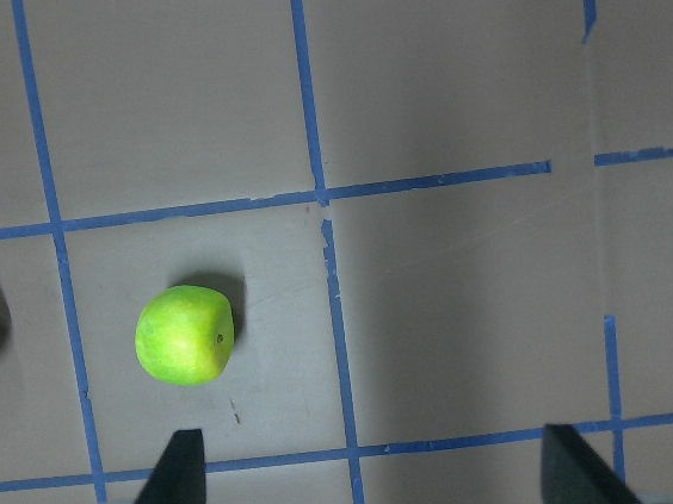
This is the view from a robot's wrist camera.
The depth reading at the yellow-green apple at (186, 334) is 16.8 inches.
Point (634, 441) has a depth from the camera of 20.1 inches.
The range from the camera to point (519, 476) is 20.3 inches.
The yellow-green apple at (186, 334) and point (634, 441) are 16.1 inches apart.
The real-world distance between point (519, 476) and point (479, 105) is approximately 13.3 inches.
